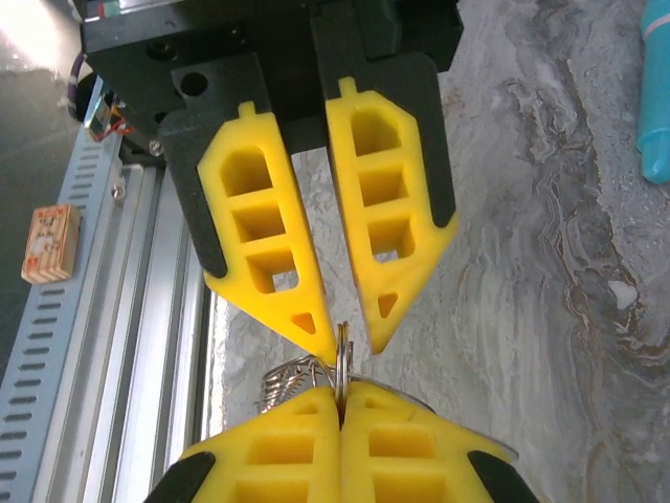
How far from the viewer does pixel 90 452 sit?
0.25 m

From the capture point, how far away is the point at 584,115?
1.203 ft

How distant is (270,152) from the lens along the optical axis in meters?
0.09

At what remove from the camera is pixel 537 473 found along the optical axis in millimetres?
237

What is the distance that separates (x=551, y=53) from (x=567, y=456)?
1.213 feet

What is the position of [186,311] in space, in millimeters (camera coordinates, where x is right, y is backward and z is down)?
(-107, -293, 43)

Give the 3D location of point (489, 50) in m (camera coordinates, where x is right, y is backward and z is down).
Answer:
(0.156, -0.413, -0.205)

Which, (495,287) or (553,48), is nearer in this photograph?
(495,287)

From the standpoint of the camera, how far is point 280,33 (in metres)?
0.10

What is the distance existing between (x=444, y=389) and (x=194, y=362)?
16.7cm

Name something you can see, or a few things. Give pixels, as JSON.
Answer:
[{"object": "keyring", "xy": [342, 344]}]

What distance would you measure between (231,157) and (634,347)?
0.968 ft

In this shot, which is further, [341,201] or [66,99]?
[66,99]

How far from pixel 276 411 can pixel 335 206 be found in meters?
0.26

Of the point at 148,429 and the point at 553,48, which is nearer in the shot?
the point at 148,429

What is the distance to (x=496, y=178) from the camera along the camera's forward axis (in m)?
0.34

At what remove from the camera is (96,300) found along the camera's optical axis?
0.30 metres

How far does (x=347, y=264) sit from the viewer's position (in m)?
0.30
